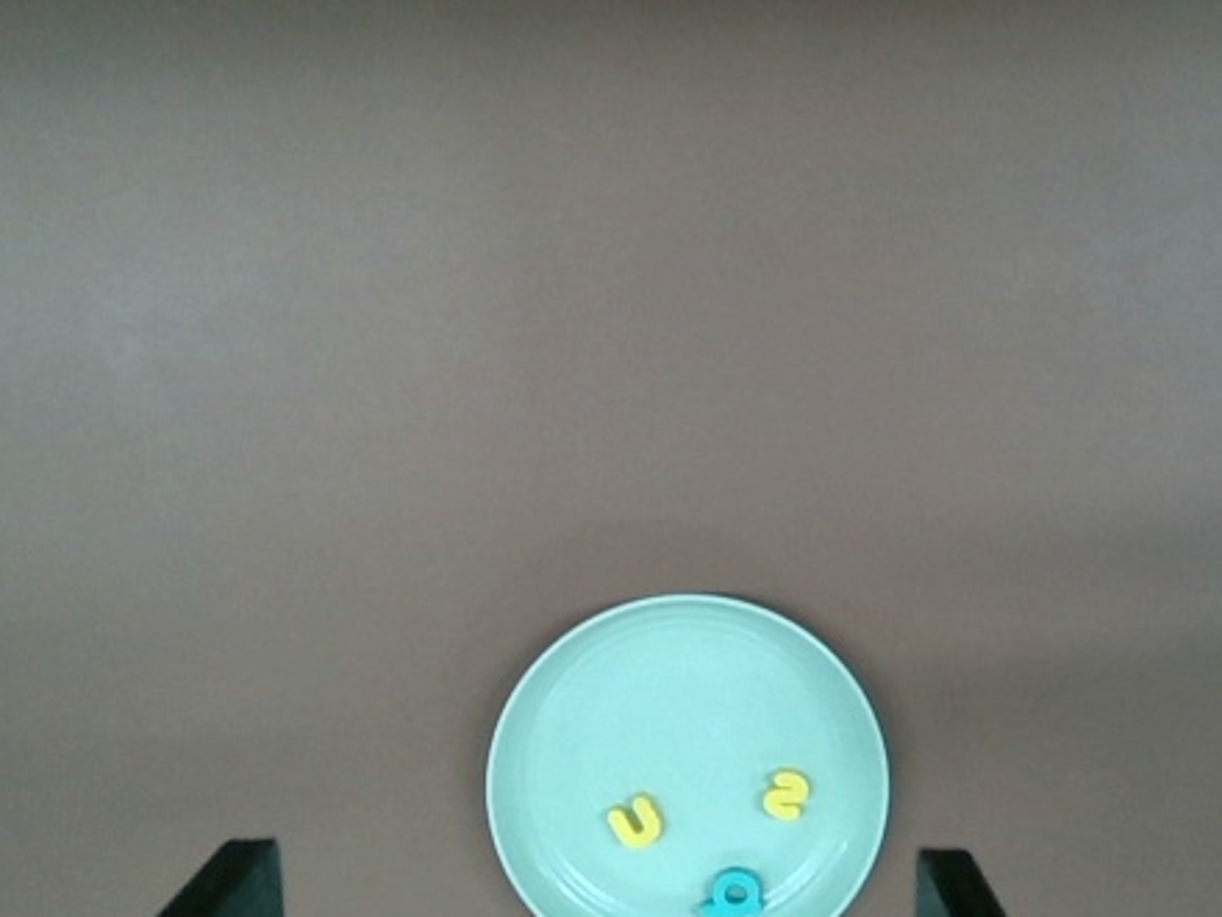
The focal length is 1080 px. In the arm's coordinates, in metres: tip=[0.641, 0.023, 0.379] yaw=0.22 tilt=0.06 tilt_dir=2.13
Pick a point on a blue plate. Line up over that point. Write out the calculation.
Blue plate: pixel (687, 765)
Going straight down, the gripper lands at: (665, 554)
Error right in the picture ~ 0.010 m
Error up in the picture ~ -0.108 m
Picture right, in the arm's axes = (cos(yaw), sin(yaw)) = (cos(0.22), sin(0.22)) = (0.976, 0.218)
Picture up, in the arm's axes = (-sin(yaw), cos(yaw)) = (-0.218, 0.976)
Move = error right * picture right + error up * picture up = 0.010 * (0.976, 0.218) + (-0.108) * (-0.218, 0.976) = (0.033, -0.103) m
Target = tip + move = (0.641, 0.023) + (0.033, -0.103) = (0.674, -0.080) m
Length of the move = sqrt(0.033**2 + (-0.103)**2) = 0.108 m
Lined up already (within 0.02 m)? 0.108 >= 0.02, so no
